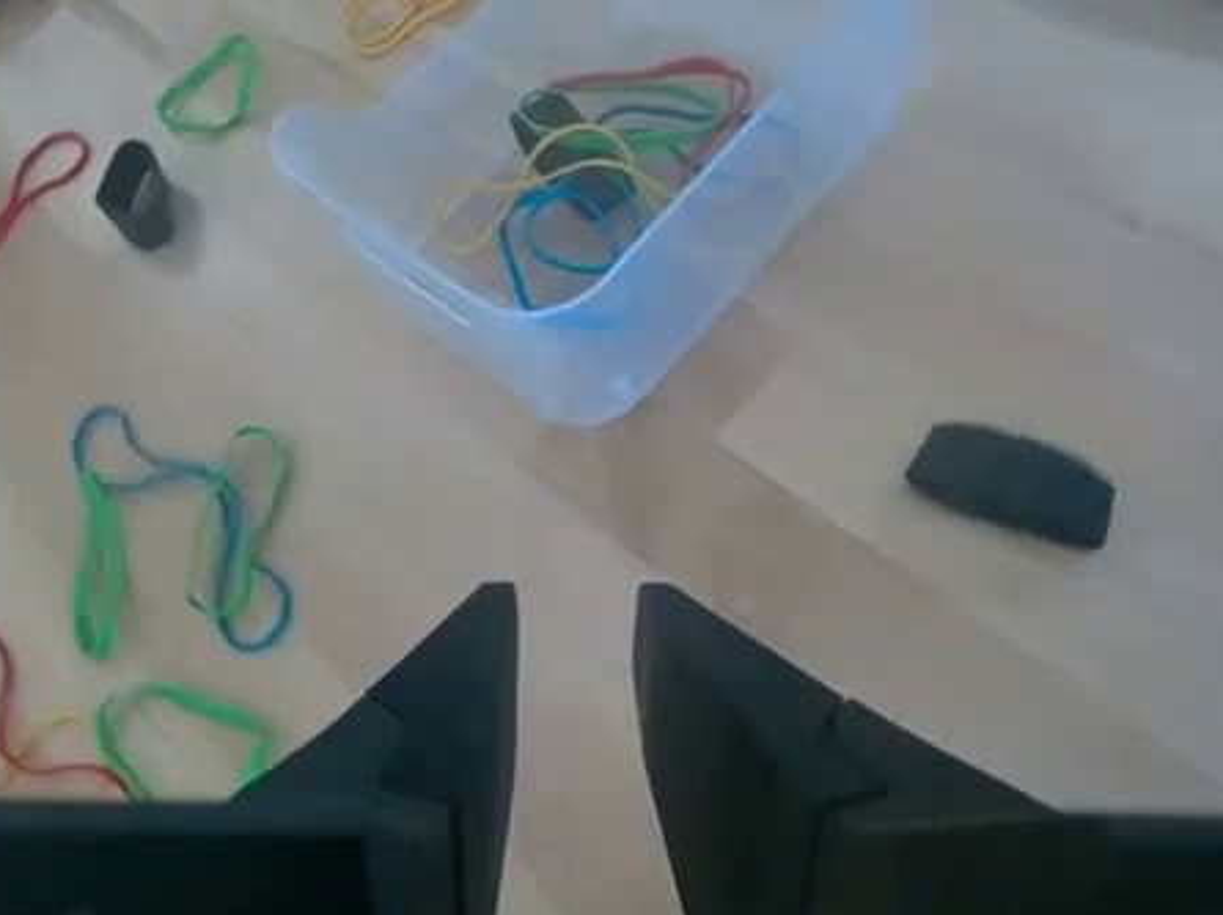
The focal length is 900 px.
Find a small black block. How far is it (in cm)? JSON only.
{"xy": [990, 471], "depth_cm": 25.5}
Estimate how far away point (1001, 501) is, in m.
0.254
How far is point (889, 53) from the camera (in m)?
0.292
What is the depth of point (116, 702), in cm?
31.6
